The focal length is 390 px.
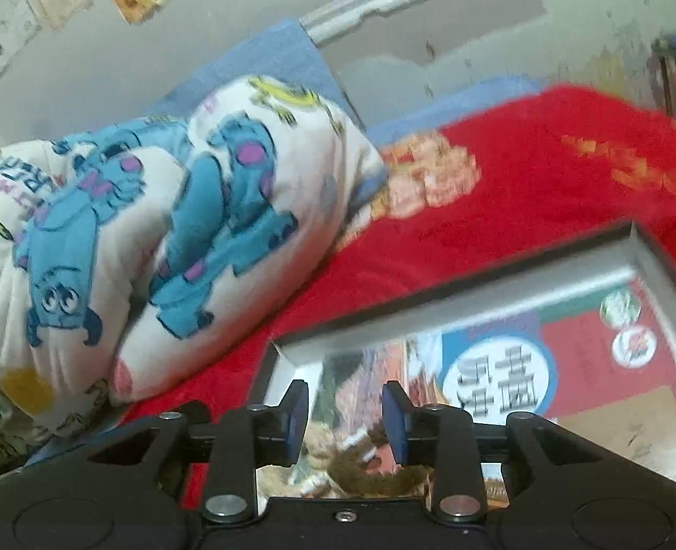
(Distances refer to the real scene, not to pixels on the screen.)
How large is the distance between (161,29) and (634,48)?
1553mm

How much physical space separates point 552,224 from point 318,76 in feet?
2.990

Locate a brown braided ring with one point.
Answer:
(362,478)

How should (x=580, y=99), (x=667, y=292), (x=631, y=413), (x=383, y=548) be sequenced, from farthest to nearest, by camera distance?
(x=580, y=99) → (x=667, y=292) → (x=631, y=413) → (x=383, y=548)

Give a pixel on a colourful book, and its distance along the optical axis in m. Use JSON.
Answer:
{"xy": [550, 378], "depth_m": 0.216}

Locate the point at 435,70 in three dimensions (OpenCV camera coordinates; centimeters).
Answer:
(28.2, -60.1, 103.2)

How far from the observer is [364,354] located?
321 mm

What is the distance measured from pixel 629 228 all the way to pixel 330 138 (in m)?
0.383

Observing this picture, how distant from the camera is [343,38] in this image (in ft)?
3.259

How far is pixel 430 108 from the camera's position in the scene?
2.917 feet

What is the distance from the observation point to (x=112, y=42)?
94.7cm

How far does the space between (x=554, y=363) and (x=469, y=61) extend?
3.537 ft

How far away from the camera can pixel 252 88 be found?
50.0 centimetres

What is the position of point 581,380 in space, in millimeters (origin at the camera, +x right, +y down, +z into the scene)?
(146, 62, 201)

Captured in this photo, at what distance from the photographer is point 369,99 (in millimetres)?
1082

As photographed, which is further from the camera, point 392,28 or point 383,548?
point 392,28

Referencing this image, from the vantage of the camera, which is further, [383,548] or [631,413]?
[631,413]

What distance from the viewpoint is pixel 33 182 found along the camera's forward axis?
50.0 cm

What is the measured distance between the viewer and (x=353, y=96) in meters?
1.076

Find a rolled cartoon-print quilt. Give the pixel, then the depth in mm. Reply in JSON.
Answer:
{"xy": [133, 234], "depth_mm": 431}

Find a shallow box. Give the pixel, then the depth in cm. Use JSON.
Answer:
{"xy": [672, 275], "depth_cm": 18.2}
